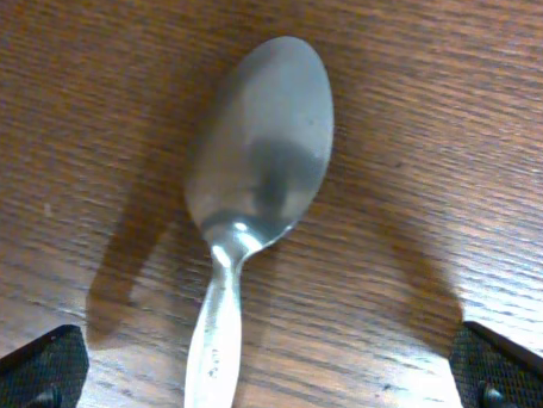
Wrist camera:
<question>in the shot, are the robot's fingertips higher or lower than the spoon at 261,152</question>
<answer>lower</answer>
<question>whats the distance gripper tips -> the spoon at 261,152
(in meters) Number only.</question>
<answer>0.05</answer>
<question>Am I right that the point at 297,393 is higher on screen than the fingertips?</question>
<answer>no</answer>
